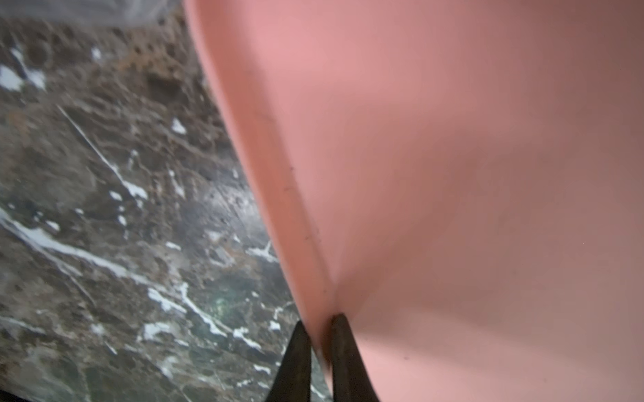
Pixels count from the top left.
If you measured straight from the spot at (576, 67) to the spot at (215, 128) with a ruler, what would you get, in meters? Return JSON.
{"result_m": 0.105}

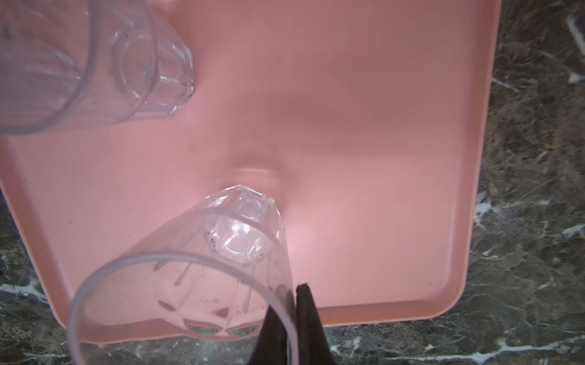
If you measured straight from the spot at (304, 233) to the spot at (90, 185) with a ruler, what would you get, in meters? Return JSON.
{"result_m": 0.188}

